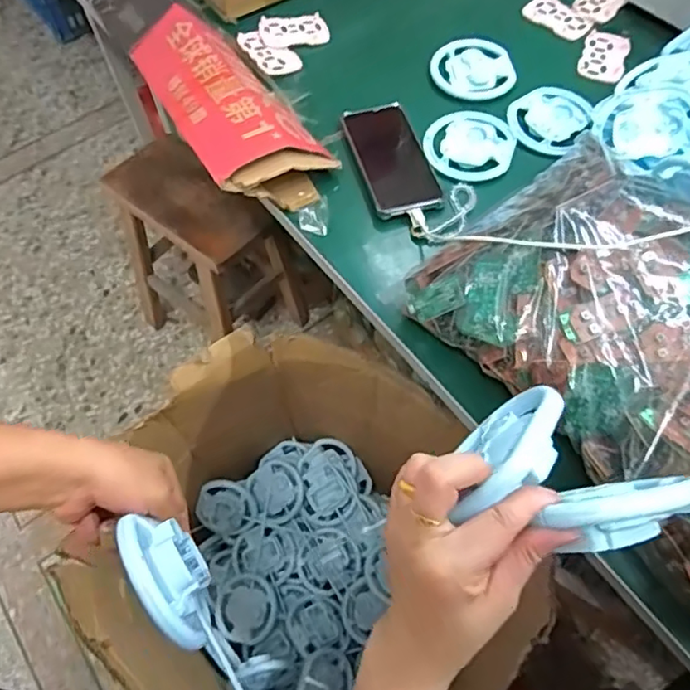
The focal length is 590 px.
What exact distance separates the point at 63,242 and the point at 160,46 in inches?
39.90

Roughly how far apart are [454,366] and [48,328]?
1199mm

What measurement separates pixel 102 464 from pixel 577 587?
38.53 inches

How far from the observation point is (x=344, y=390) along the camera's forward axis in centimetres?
85.9

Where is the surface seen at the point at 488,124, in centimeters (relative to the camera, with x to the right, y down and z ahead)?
(17.1, -26.4, 70.8)

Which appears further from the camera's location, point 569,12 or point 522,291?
point 569,12

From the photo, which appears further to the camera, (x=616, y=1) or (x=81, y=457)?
(x=616, y=1)

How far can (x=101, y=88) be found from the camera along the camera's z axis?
186.7 cm

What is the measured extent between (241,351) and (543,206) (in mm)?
413

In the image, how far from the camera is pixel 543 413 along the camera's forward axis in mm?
319

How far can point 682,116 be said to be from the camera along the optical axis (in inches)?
24.45

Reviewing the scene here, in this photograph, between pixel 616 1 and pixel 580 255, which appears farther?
pixel 616 1

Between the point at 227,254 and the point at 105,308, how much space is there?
58.1 centimetres

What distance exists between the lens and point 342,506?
1.010 meters

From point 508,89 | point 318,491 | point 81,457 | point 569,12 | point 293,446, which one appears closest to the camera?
point 81,457

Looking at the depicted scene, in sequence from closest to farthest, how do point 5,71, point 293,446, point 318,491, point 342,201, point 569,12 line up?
point 342,201 → point 569,12 → point 318,491 → point 293,446 → point 5,71

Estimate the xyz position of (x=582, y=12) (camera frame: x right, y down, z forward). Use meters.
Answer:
(0.332, -0.466, 0.826)

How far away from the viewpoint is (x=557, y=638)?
116.4cm

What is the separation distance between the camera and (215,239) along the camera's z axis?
3.433ft

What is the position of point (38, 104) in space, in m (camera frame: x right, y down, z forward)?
(-0.946, -0.741, 1.823)

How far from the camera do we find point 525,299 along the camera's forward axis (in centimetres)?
49.0

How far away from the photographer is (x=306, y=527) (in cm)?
100.4

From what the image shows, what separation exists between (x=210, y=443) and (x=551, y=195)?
0.620m
